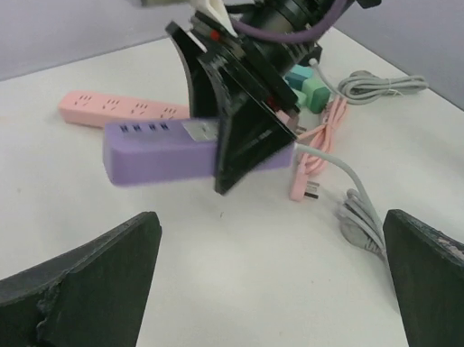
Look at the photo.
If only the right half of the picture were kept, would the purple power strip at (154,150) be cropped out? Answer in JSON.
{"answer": "yes"}
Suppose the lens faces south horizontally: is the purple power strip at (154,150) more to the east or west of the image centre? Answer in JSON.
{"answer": "east"}
